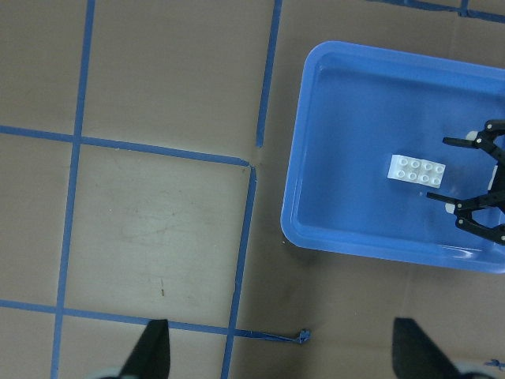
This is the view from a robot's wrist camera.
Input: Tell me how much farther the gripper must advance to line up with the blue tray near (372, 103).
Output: 35.2 cm along the approach axis.
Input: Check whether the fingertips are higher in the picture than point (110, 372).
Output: Yes.
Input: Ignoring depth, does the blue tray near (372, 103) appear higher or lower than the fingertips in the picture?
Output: The blue tray near (372, 103) is higher in the picture.
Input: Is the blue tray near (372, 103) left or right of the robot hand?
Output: Right, as far as I can tell.
